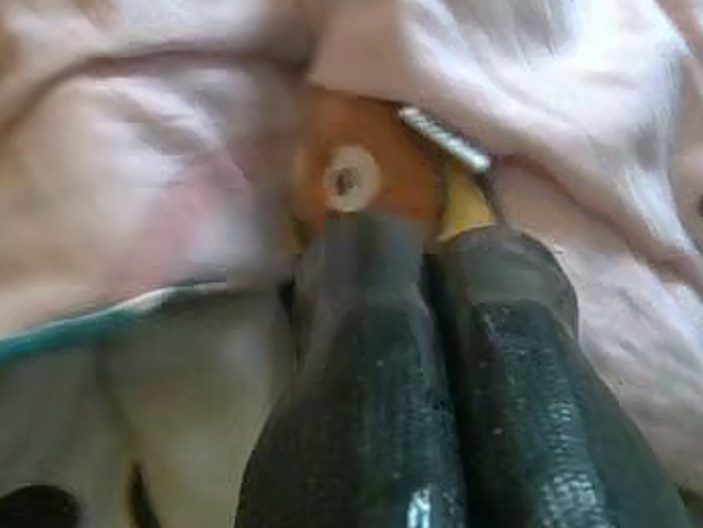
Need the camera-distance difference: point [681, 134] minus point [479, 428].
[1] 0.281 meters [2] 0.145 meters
2
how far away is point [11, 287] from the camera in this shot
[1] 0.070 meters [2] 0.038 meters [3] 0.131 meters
3
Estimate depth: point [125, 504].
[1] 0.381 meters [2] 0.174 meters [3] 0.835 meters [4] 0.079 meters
2
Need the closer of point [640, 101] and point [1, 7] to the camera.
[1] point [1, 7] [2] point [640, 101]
1
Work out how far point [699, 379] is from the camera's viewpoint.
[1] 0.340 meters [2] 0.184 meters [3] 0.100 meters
2
